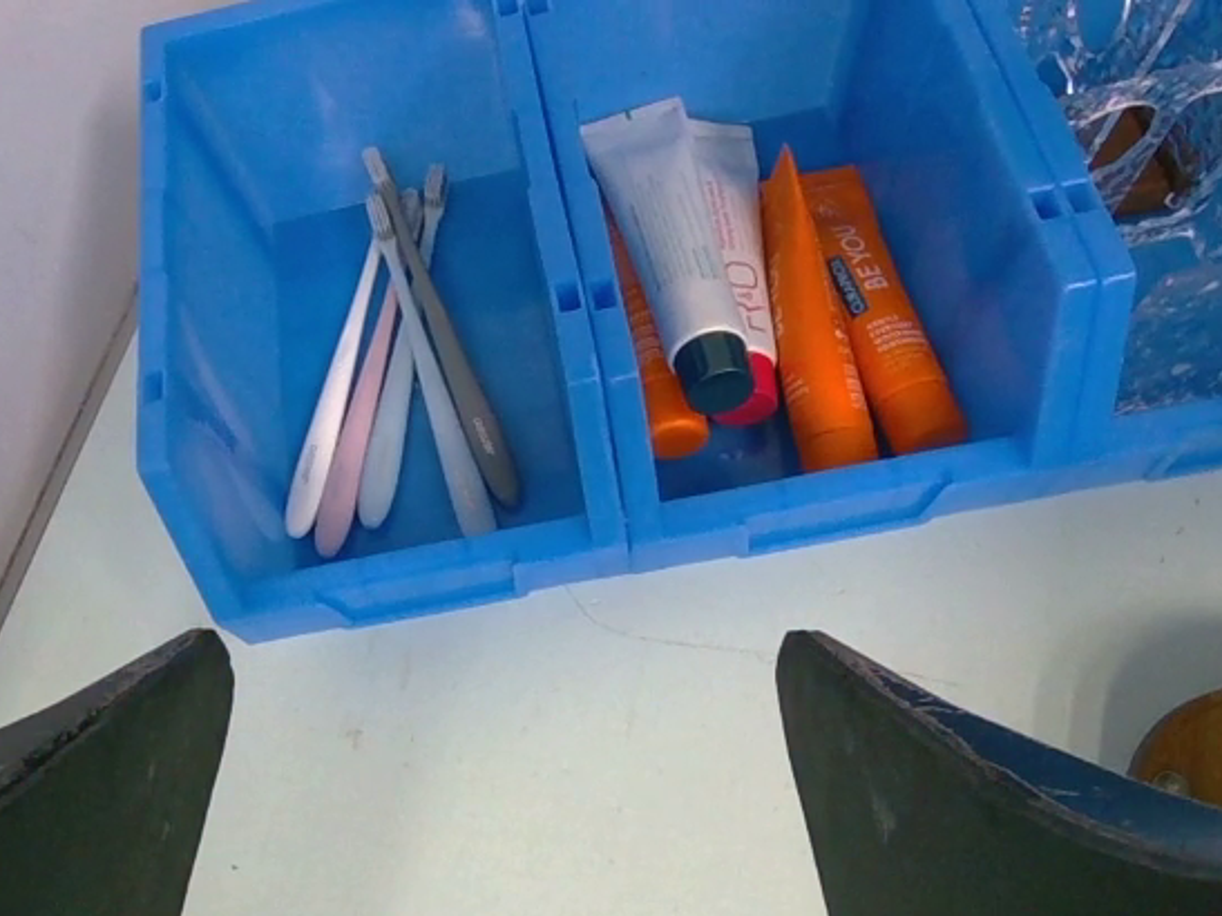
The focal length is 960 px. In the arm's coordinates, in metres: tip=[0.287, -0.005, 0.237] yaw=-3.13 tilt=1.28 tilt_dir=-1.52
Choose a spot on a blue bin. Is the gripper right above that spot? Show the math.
Blue bin: pixel (282, 83)
Spot straight below the gripper: (590, 828)
Error right in the picture ≈ -0.118 m
Error up in the picture ≈ 0.304 m
Picture right, in the arm's axes = (cos(yaw), sin(yaw)) = (cos(-3.13), sin(-3.13)) = (-1.000, -0.012)
Picture up, in the arm's axes = (-sin(yaw), cos(yaw)) = (0.012, -1.000)
Move = error right * picture right + error up * picture up = -0.118 * (-1.000, -0.012) + 0.304 * (0.012, -1.000) = (0.122, -0.303) m
Goal = tip + move = (0.287, -0.005) + (0.122, -0.303) = (0.409, -0.308) m
Length of the move = sqrt(0.122^2 + (-0.303)^2) = 0.327 m
Lined up (within 0.02 m)? 0.327 >= 0.02, so no
